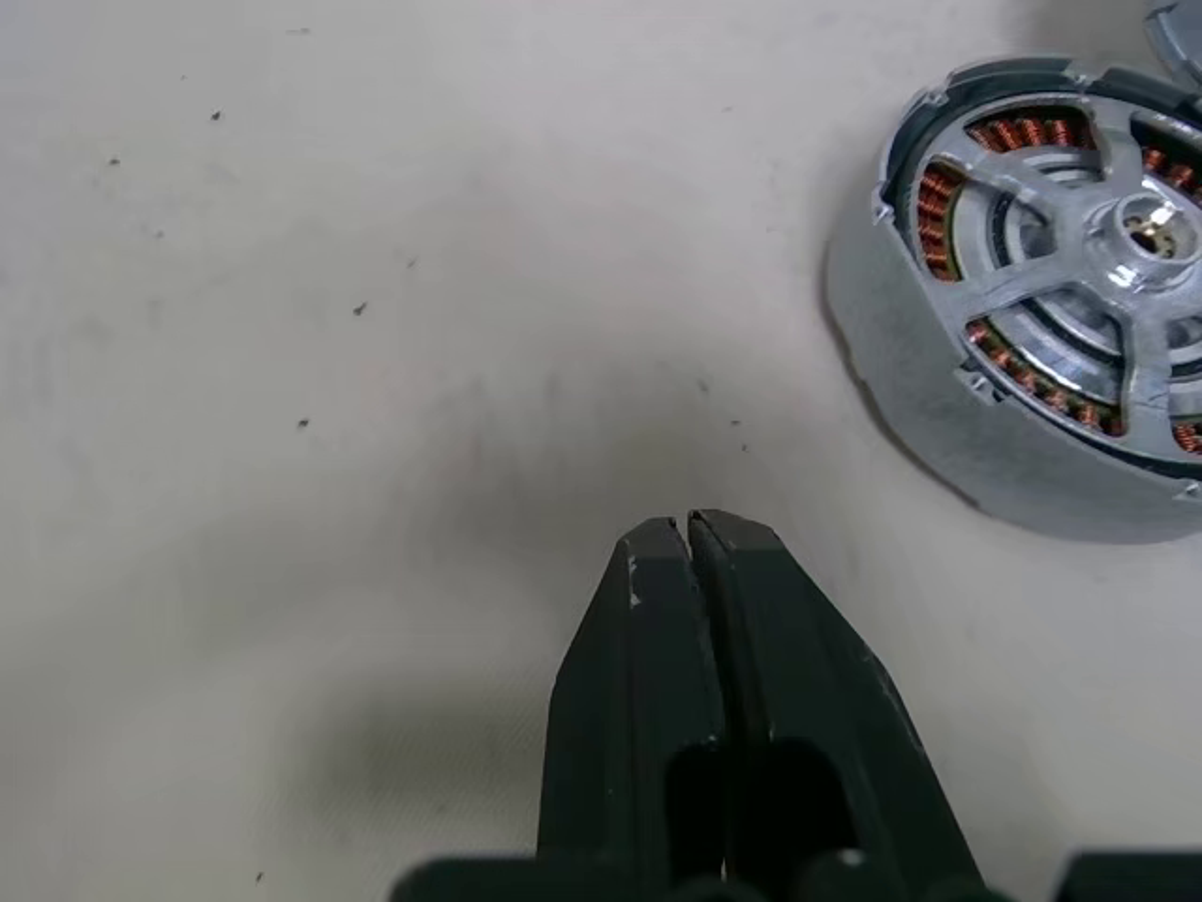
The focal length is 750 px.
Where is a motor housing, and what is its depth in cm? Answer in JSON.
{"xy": [919, 414], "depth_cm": 12.4}
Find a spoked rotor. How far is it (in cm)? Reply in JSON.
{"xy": [1109, 237], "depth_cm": 12.2}
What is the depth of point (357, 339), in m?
0.124
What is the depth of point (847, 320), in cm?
13.3
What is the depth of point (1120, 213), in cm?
12.4
